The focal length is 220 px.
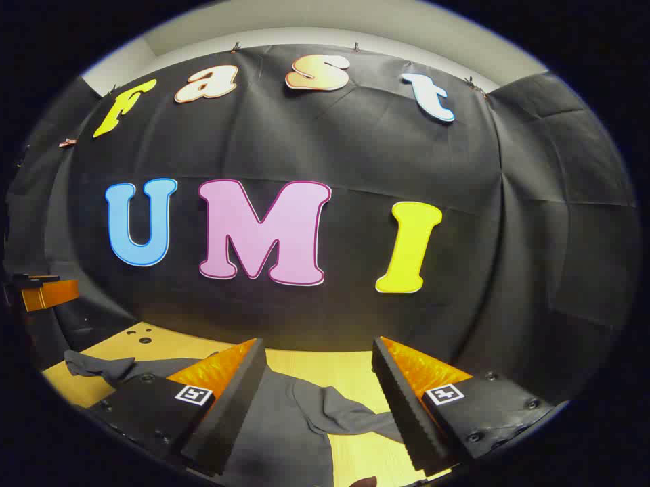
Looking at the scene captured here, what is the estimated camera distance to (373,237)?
574 mm

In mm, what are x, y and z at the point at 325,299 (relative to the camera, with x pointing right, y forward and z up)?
(2, 611, -186)

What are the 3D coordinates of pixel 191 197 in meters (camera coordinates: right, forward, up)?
(-0.371, 0.514, 0.148)

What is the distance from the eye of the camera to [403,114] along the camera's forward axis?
1.726 feet

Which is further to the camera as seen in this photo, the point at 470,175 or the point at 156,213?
the point at 470,175

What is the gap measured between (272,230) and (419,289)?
1.584ft

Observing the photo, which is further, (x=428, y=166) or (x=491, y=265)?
(x=491, y=265)

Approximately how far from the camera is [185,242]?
52.9 cm

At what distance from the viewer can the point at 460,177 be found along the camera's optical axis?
1.864ft

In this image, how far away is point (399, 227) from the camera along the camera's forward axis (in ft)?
1.877

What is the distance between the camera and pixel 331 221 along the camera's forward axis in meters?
0.554

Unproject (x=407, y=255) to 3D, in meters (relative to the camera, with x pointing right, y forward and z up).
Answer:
(0.237, 0.590, -0.037)

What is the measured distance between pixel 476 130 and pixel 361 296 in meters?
0.799

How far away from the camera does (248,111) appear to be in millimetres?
490

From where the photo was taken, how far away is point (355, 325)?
2.128ft

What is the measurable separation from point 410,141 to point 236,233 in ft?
1.892

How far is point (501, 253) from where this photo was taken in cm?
59.5

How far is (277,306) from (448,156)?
0.747 m

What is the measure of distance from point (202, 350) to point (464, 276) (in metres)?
0.953

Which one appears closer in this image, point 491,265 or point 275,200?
point 275,200

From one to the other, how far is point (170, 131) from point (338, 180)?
1.803 feet
